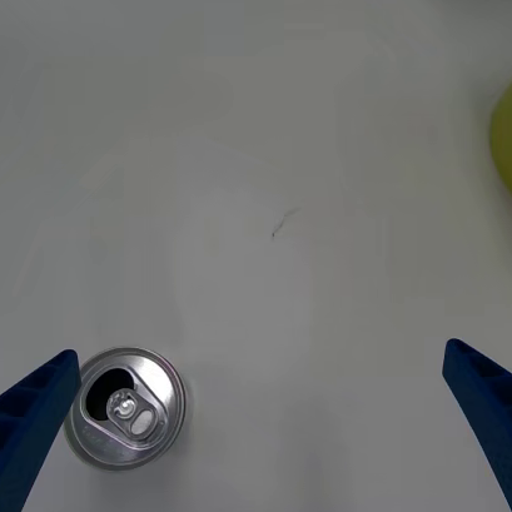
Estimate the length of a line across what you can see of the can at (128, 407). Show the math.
Actual size ≈ 5.2 cm
Endpoints: (109, 470), (146, 349)
Size in the image = √((146 − 109)² + (470 − 349)²) = 127 px
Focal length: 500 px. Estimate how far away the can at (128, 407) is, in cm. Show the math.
Depth = focal length × actual size ÷ size in the image = 500 × 5.2 ÷ 127 = 20.5 cm
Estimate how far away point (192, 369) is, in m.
0.32
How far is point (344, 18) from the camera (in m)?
0.43
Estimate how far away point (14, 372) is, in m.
0.30
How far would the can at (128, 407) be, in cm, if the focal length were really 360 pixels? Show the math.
Depth = focal length × actual size ÷ size in the image = 360 × 5.2 ÷ 127 = 14.7 cm
